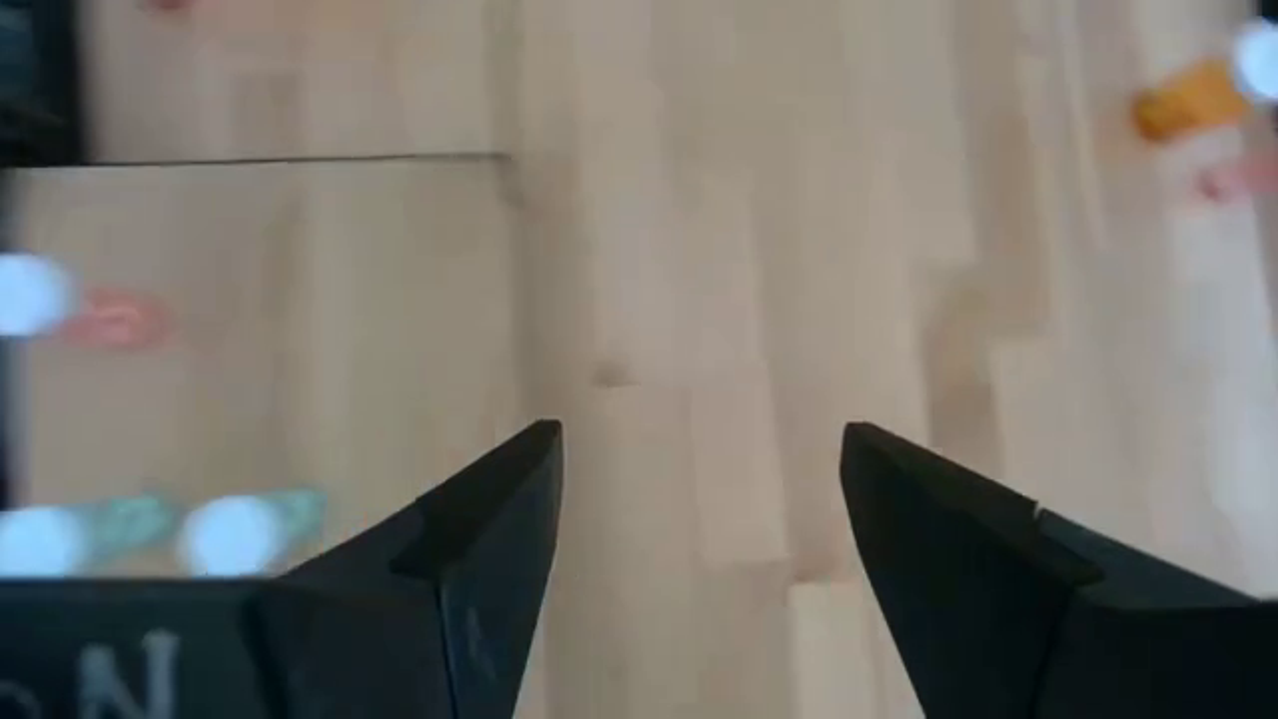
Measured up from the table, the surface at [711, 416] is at 0 millimetres.
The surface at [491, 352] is 45 millimetres above the table.
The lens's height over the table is 339 millimetres.
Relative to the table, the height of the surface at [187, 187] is 46 millimetres.
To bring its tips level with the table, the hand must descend 232 millimetres.
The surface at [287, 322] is 46 millimetres above the table.
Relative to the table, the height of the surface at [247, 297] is 46 millimetres.
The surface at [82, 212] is 47 millimetres above the table.
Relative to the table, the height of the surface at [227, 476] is 46 millimetres.
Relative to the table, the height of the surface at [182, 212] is 47 millimetres.
